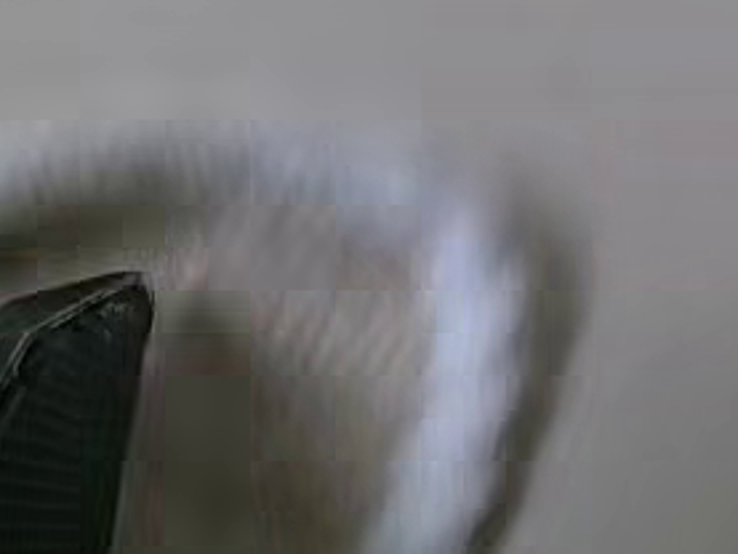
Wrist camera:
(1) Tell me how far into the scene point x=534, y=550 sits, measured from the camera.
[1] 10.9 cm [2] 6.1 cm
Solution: [1]
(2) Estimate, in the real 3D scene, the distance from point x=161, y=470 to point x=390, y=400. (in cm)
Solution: 2.5 cm
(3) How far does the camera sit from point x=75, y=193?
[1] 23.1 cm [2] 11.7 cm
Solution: [2]
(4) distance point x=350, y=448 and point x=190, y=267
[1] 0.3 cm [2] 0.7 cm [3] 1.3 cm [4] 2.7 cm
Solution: [4]
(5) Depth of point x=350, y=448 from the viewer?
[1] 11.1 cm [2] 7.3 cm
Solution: [1]
